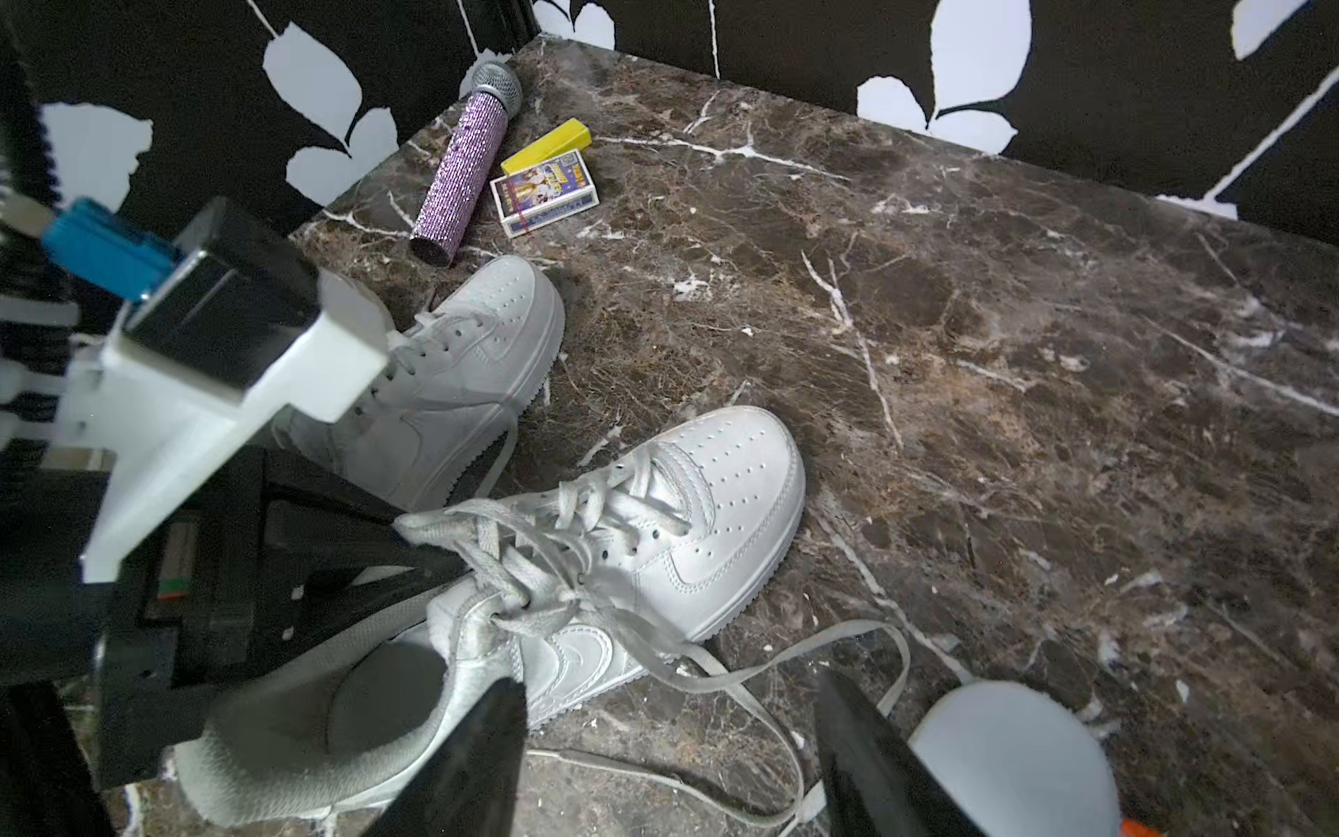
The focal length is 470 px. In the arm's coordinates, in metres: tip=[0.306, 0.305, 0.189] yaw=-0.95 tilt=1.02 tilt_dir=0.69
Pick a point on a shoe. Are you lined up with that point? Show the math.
Shoe: at (462, 379)
Spot straight below the gripper: (705, 724)
Offset right in the image ~ -0.137 m
Offset up in the image ~ 0.166 m
Image right, in the arm's axes = (cos(yaw), sin(yaw)) = (cos(-0.95), sin(-0.95)) = (0.582, -0.813)
Image up, in the arm's axes = (-sin(yaw), cos(yaw)) = (0.813, 0.582)
Move = offset right * image right + offset up * image up = -0.137 * (0.582, -0.813) + 0.166 * (0.813, 0.582) = (0.055, 0.208) m
New position = tip + move = (0.306, 0.305) + (0.055, 0.208) = (0.361, 0.513) m
Length of the move = sqrt(0.055**2 + 0.208**2) = 0.215 m
Lined up (within 0.02 m)? 0.215 >= 0.02, so no
